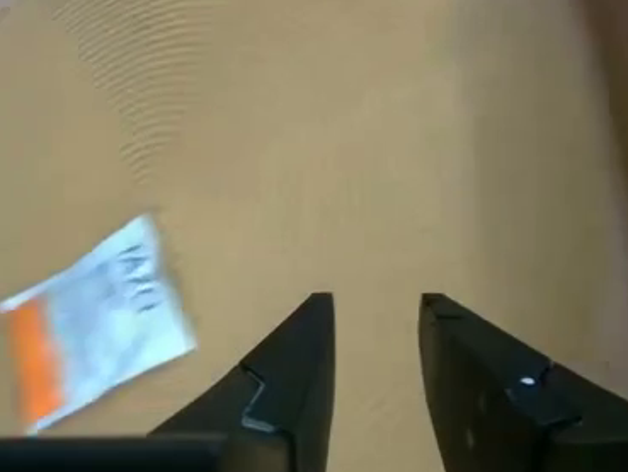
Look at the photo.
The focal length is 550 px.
depth of point (138, 426)
I need it in centimeters.

Around 22.8 centimeters.

depth of point (445, 246)
I need it in centimeters.

Around 21.0 centimeters.

depth of point (395, 392)
I need it in centimeters.

Around 19.9 centimeters.

depth of point (293, 4)
I need it in centimeters.

Around 26.8 centimeters.

depth of point (7, 350)
I need it in centimeters.

Around 26.0 centimeters.

depth of point (125, 264)
I need it in centimeters.

Around 25.2 centimeters.

How much distance separates the camera from point (279, 363)? I need it in centimeters.

Around 7.6 centimeters.

